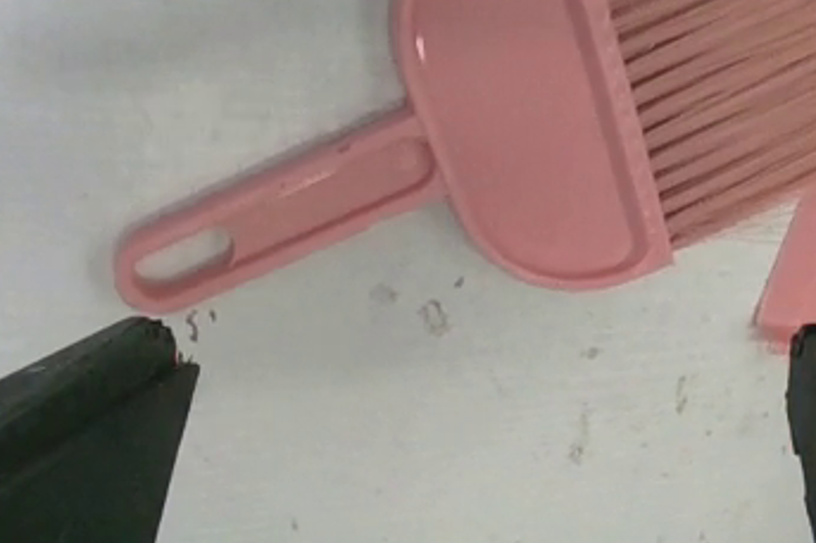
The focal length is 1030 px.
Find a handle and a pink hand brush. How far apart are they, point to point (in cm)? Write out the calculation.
Handle: pixel (348, 182), depth: about 25.5 cm
Pink hand brush: pixel (614, 34), depth: about 26.2 cm
Gap across the image: about 7.6 cm
Depth gap = 26.2 - 25.5 = 0.7 cm
Total distance = sqrt(gap across the image^2 + depth gap^2) = sqrt(7.6^2 + 0.7^2) = 7.6 cm
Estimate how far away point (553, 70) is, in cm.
26.1
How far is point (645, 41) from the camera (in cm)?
26.7
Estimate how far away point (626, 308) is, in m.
0.303
